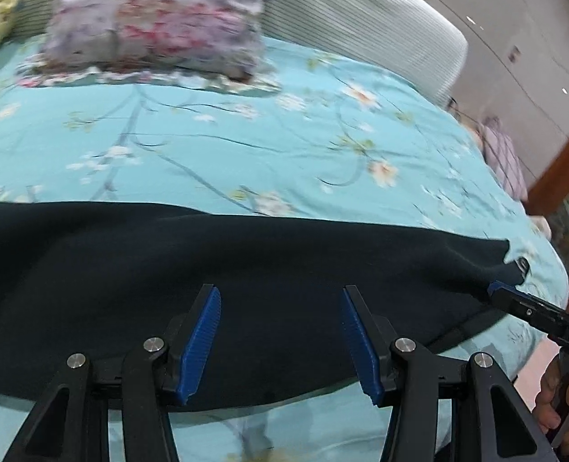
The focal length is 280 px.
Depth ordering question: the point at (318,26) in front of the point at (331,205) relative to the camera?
No
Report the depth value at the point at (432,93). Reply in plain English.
Estimated at 29.2 in.
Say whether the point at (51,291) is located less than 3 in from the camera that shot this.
No
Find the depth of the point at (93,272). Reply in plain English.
Depth: 6.2 in.
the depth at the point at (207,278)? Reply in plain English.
Roughly 7.3 in from the viewpoint.
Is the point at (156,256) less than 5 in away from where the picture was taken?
No
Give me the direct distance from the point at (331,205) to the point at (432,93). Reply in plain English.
About 28.9 in.
